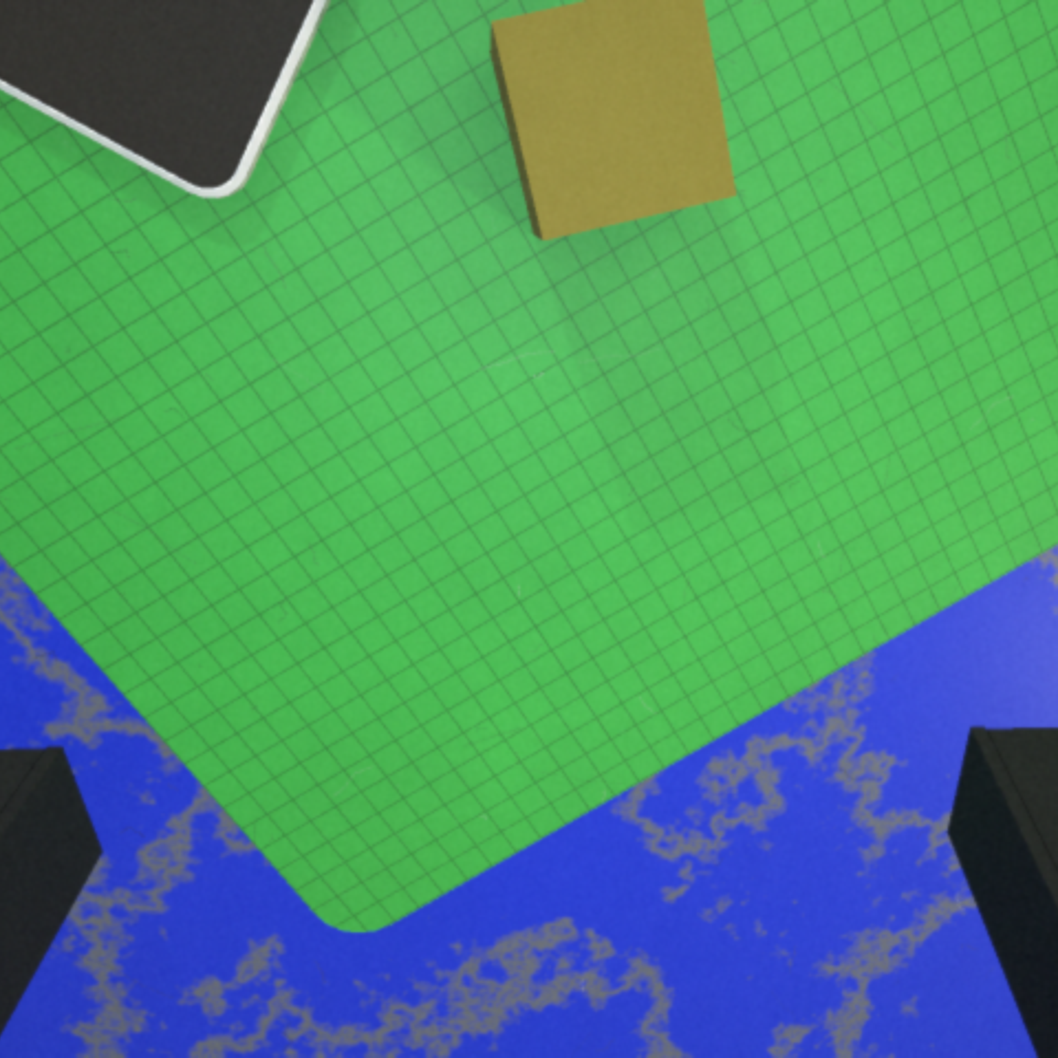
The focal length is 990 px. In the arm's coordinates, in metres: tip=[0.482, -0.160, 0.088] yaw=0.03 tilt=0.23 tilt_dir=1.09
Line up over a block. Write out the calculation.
Block: at (611, 111)
Going straight down, the gripper lands at: (499, 442)
Gap right in the picture ≈ 0.027 m
Gap up in the picture ≈ 0.081 m
Picture right, in the arm's axes = (cos(yaw), sin(yaw)) = (cos(0.03), sin(0.03)) = (1.000, 0.030)
Picture up, in the arm's axes = (-sin(yaw), cos(yaw)) = (-0.030, 1.000)
Move = gap right × picture right + gap up × picture up = 0.027 × (1.000, 0.030) + 0.081 × (-0.030, 1.000) = (0.025, 0.082) m
New position = tip + move = (0.482, -0.160) + (0.025, 0.082) = (0.507, -0.078) m
Length of the move = √(0.025² + 0.082²) = 0.086 m
Already lined up (within 0.02 m)? 0.086 ≥ 0.02, so no
